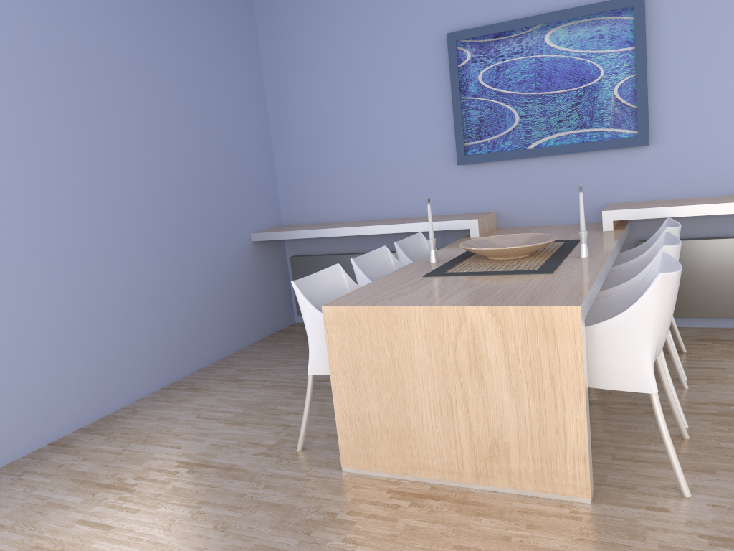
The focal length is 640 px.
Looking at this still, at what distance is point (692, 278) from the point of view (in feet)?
13.2

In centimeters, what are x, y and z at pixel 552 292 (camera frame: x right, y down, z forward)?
(69, 6, 236)

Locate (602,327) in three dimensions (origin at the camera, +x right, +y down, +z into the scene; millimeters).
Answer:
(837, 185, 2261)

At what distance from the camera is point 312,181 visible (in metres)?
5.15

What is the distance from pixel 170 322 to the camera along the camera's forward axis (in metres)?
4.17

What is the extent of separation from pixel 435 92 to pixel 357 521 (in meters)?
3.21

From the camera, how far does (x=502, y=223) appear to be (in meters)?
4.55

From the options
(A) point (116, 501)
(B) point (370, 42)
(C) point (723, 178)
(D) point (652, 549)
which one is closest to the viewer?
(D) point (652, 549)

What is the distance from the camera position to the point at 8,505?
2.71m

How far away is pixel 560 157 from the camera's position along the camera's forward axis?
429 cm

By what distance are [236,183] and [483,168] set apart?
72.5 inches

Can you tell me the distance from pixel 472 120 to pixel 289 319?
7.37ft

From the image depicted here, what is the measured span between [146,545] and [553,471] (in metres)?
1.49

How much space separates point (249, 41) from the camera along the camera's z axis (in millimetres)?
5000

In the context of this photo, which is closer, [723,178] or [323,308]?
[323,308]

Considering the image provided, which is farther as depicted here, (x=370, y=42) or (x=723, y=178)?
(x=370, y=42)

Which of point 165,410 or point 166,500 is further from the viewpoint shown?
point 165,410

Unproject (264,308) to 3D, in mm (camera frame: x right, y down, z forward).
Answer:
(-825, 262, 5099)

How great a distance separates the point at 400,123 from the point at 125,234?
83.6 inches

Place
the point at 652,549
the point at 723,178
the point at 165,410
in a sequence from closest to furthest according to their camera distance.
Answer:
1. the point at 652,549
2. the point at 165,410
3. the point at 723,178

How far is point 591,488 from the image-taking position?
2.26 metres

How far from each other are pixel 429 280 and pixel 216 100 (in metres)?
2.59

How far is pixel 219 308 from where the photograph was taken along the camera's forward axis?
4.61 metres
